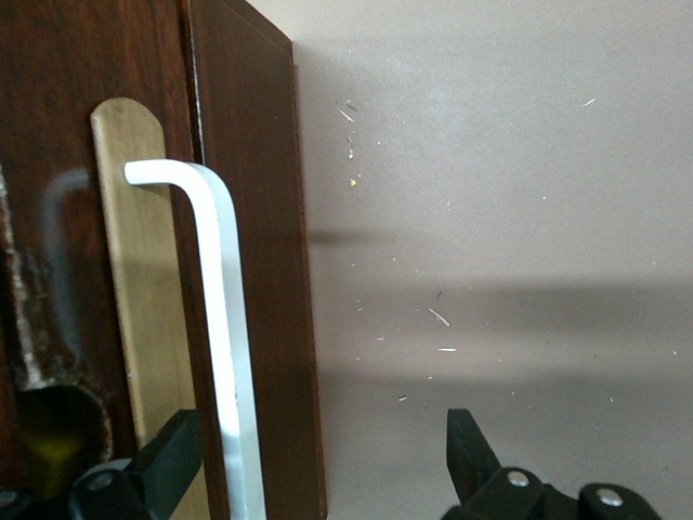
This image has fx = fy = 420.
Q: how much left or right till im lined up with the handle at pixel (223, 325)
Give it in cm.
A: 2.8 cm to the left.
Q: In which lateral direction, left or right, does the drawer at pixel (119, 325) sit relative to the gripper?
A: Left.
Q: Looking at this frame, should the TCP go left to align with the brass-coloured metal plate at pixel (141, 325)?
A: Yes.
